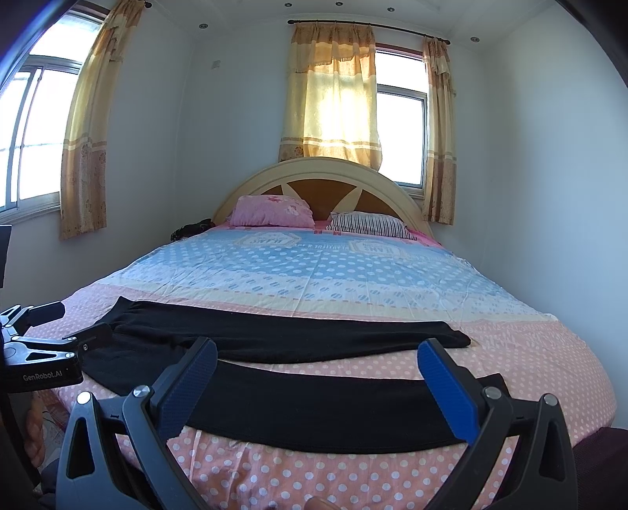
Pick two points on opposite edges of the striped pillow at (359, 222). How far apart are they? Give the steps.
True size ≈ 54.8 cm
Edge pixels: (332, 219), (406, 228)
Size in pixels = √((406 − 332)² + (228 − 219)²) = 75 px
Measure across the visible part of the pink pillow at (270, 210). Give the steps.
True size ≈ 56.5 cm
Edge pixels: (234, 209), (312, 212)
Size in pixels = √((312 − 234)² + (212 − 209)²) = 78 px
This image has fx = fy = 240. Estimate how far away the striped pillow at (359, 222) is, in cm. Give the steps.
Distance = focal length × true size / size in pixels = 240 × 54.8 / 75 = 175.4 cm
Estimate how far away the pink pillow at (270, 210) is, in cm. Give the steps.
Distance = focal length × true size / size in pixels = 240 × 56.5 / 78 = 173.8 cm
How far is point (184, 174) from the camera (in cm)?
200.3
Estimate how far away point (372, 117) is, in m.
1.722
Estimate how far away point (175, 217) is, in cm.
211.8
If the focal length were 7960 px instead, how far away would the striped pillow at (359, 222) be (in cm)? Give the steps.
Distance = focal length × true size / size in pixels = 7960 × 54.8 / 75 = 5816.1 cm
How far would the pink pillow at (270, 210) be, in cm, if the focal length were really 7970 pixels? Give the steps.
Distance = focal length × true size / size in pixels = 7970 × 56.5 / 78 = 5773.1 cm
